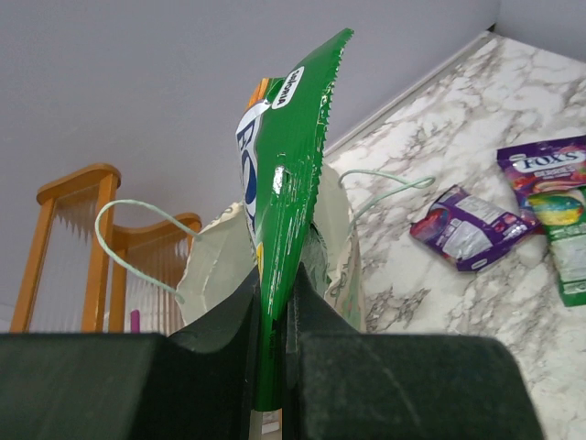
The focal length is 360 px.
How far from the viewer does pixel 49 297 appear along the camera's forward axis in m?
0.383

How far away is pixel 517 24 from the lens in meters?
0.803

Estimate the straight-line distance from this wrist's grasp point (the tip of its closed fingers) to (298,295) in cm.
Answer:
4.7

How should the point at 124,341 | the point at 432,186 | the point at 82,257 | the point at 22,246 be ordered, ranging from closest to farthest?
1. the point at 124,341
2. the point at 82,257
3. the point at 22,246
4. the point at 432,186

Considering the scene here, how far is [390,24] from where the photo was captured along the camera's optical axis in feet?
2.194

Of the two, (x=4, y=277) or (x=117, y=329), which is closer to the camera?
(x=117, y=329)

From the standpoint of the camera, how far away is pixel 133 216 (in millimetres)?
612

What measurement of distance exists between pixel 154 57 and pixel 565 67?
2.493 ft

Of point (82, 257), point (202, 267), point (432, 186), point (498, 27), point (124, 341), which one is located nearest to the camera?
point (124, 341)

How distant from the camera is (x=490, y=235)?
20.59 inches

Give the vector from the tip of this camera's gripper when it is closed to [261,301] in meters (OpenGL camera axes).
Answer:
(-0.003, -0.003, 0.049)

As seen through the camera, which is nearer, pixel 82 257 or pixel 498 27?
pixel 82 257

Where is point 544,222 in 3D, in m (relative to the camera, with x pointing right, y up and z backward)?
(0.356, 0.004, -0.510)

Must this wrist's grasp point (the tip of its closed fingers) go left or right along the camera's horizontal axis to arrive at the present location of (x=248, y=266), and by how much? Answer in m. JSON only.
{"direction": "left", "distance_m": 0.062}

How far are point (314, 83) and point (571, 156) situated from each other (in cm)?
62.7

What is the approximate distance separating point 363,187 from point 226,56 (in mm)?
330

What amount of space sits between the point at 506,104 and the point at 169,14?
62.1cm

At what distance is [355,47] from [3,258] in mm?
673

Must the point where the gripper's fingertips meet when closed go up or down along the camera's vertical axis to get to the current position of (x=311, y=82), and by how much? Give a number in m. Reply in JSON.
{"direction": "up", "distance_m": 0.068}

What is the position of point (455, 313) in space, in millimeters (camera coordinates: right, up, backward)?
(231, -129, -517)

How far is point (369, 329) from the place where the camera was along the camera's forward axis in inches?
21.30

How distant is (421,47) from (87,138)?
0.661 meters

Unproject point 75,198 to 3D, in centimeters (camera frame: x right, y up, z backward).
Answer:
(-28.2, 3.4, -45.4)

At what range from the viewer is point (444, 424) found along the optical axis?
0.094ft

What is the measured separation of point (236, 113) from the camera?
604 mm

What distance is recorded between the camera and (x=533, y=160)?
23.21 inches

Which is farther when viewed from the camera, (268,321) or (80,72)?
(80,72)
